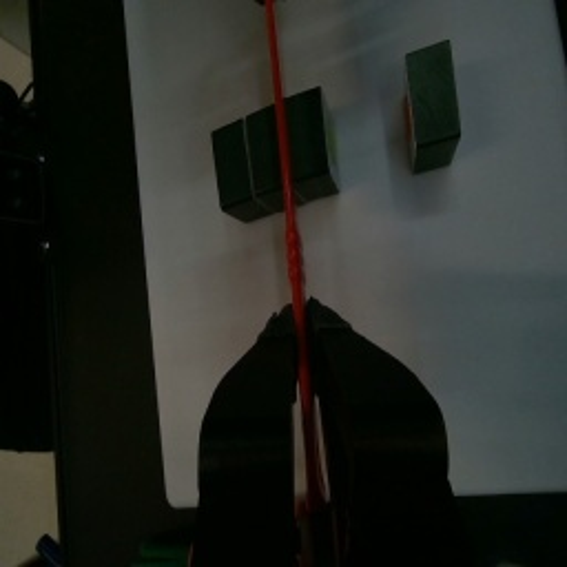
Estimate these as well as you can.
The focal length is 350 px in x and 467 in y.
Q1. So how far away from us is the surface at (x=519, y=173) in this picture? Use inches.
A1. Around 7.7 in.

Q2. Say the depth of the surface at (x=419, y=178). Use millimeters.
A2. About 213 mm.

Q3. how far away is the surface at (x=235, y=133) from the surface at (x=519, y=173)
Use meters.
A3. That's roughly 0.168 m.

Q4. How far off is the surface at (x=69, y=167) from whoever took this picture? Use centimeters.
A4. 30.9 cm or so.

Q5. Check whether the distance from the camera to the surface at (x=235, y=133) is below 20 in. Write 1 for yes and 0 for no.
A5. 1

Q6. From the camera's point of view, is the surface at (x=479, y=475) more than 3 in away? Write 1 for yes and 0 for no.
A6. 1

